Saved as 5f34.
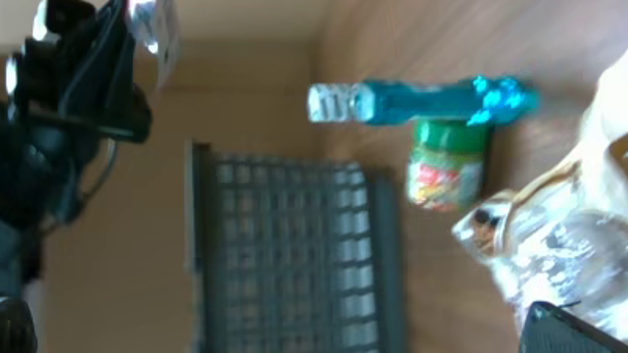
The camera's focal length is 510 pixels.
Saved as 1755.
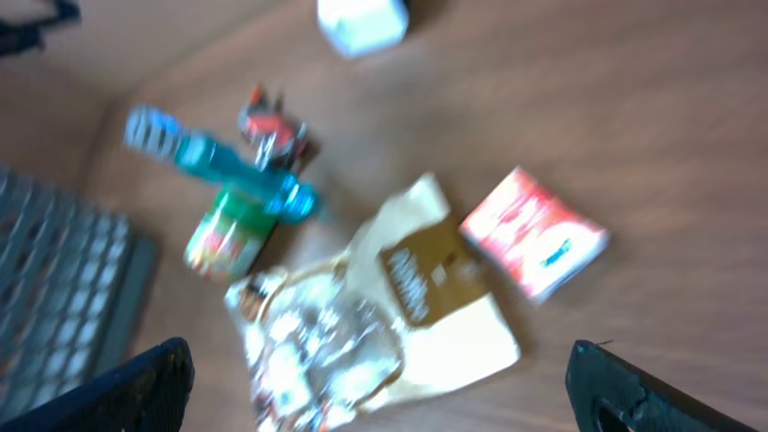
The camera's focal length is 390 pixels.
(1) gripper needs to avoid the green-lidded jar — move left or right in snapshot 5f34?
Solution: left
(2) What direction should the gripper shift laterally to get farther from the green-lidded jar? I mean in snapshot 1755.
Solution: right
